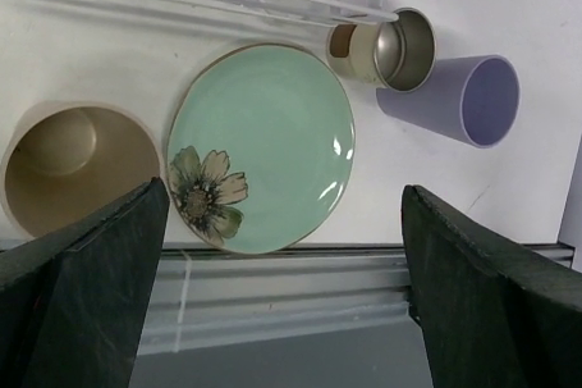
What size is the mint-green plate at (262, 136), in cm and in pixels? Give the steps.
True size ≈ 19.6 cm
Opposite edges: (260, 45), (260, 252)
Apparent size = 252 - 45 = 207 px
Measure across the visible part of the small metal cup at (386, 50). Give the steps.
True size ≈ 10.4 cm
Opposite edges: (328, 50), (435, 50)
Apparent size = 435 - 328 = 107 px
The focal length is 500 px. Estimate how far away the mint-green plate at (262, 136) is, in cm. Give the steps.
Depth = focal length · true size / apparent size = 500 · 19.6 / 207 = 47.3 cm
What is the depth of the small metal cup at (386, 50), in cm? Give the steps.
Depth = focal length · true size / apparent size = 500 · 10.4 / 107 = 48.6 cm
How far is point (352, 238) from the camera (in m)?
0.570
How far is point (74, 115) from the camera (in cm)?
38.5
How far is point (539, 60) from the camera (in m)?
0.714
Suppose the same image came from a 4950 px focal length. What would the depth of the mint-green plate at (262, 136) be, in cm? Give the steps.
Depth = focal length · true size / apparent size = 4950 · 19.6 / 207 = 468.7 cm
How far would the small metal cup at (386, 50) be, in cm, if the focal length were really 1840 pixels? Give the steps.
Depth = focal length · true size / apparent size = 1840 · 10.4 / 107 = 178.8 cm
